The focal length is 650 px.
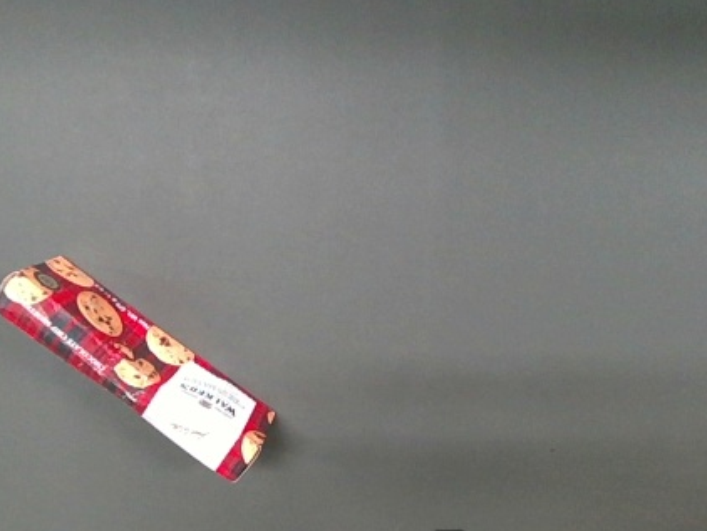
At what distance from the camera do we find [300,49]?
53.7 cm

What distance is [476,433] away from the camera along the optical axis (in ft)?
1.885

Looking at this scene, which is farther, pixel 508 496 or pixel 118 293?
pixel 508 496

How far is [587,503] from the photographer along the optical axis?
1.936ft

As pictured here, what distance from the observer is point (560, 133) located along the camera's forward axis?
1.844ft

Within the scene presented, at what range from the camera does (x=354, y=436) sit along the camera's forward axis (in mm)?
565

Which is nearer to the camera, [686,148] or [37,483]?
[37,483]

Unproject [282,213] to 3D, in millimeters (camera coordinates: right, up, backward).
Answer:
(-61, 42, -545)

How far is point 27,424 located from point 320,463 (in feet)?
0.856

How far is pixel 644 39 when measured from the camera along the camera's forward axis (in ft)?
1.847

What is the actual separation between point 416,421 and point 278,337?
141 mm

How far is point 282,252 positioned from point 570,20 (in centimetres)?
29.4

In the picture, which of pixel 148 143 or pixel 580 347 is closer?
pixel 148 143

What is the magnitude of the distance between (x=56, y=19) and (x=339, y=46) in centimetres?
22.8

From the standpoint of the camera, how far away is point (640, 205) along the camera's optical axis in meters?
0.574

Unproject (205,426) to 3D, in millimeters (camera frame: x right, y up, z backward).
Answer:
(-114, -124, -482)

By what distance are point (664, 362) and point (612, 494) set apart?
12.7 cm

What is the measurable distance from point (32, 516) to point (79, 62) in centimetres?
39.6

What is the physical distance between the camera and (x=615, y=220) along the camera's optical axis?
0.572 meters

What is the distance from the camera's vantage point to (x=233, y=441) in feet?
1.596

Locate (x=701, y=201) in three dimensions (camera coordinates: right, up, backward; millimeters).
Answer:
(288, 51, -580)
